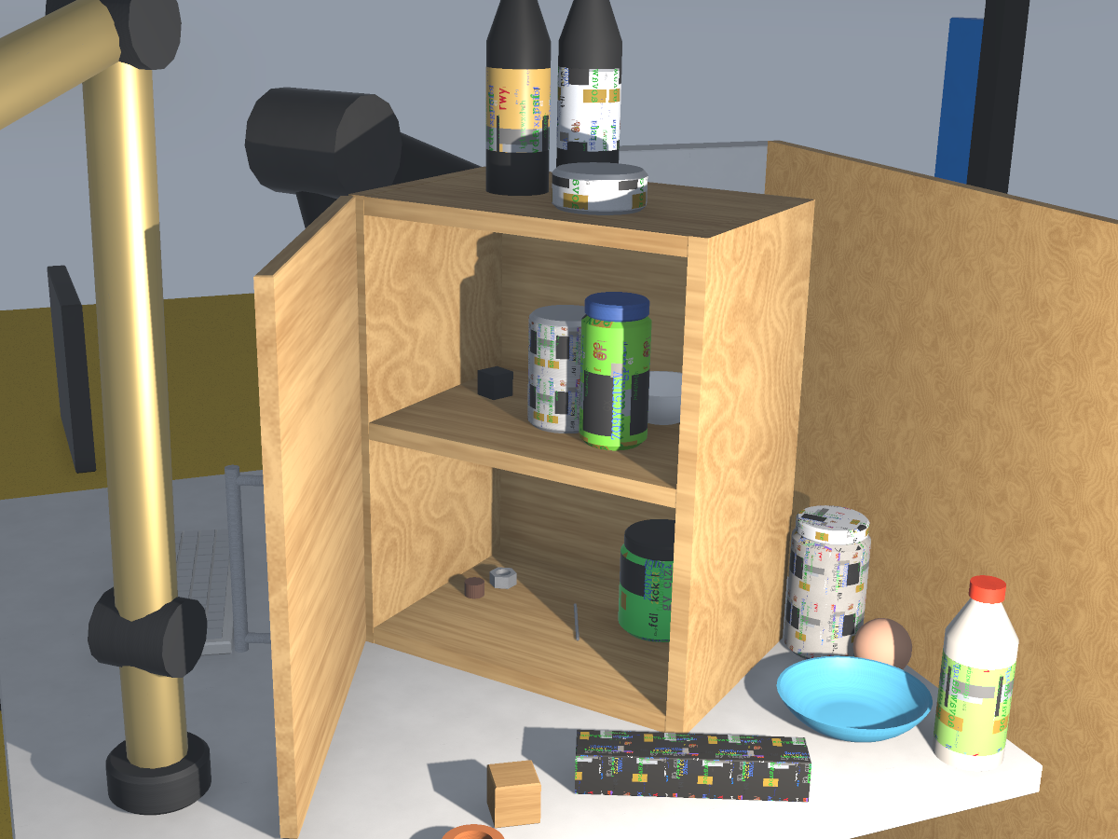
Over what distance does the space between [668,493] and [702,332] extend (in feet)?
0.488

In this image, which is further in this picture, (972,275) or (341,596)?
(972,275)

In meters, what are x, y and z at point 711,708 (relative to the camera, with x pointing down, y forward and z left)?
(0.270, 1.344, -0.143)

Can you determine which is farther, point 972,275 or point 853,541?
point 972,275

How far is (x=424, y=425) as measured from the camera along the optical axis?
1382 millimetres

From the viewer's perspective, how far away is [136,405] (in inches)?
42.44

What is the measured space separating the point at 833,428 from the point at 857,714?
742 millimetres

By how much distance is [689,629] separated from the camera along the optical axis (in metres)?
1.264

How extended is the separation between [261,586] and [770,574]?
0.563 metres

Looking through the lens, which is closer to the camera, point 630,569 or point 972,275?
point 630,569

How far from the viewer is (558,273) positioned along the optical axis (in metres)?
1.513

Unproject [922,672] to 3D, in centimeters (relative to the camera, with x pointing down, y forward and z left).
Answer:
(33.1, 188.0, -47.7)

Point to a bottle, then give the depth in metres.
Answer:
(976, 680), 1.225 metres

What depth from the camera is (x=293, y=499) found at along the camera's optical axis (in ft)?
3.549

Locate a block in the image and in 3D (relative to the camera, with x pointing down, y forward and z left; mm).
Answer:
(513,793), at (299, 1148, 36)

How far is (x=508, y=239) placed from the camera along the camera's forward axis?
153.4 cm

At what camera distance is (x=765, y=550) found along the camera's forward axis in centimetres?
139.7

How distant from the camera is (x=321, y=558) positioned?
3.947 ft

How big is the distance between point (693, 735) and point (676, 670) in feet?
0.231
